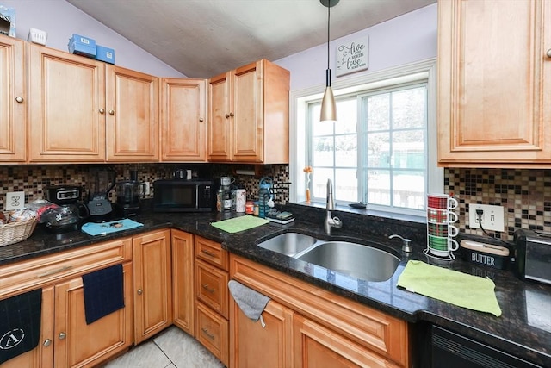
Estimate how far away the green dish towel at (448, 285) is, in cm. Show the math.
Opposite edges: (397, 279), (500, 307)
Real size ≈ 40.2 cm
Apparent size = √((500 − 397)² + (307 − 279)²) = 107 px
Focal length ≈ 240 px
Depth = focal length × real size ÷ apparent size = 240 × 40.2 ÷ 107 = 90.2 cm
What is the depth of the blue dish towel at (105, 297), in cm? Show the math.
Opposite edges: (121, 263), (86, 324)
Real size ≈ 43.6 cm
Apparent size = √((121 − 86)² + (324 − 263)²) = 70 px
Depth = focal length × real size ÷ apparent size = 240 × 43.6 ÷ 70 = 149.5 cm
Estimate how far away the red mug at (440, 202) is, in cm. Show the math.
Opposite edges: (427, 201), (458, 202)
Real size ≈ 15.3 cm
Apparent size = √((458 − 427)² + (202 − 201)²) = 31 px
Depth = focal length × real size ÷ apparent size = 240 × 15.3 ÷ 31 = 118.5 cm
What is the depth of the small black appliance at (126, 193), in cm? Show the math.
Opposite edges: (130, 170), (130, 216)
Real size ≈ 38.8 cm
Apparent size = 216 − 170 = 46 px
Depth = focal length × real size ÷ apparent size = 240 × 38.8 ÷ 46 = 202.4 cm
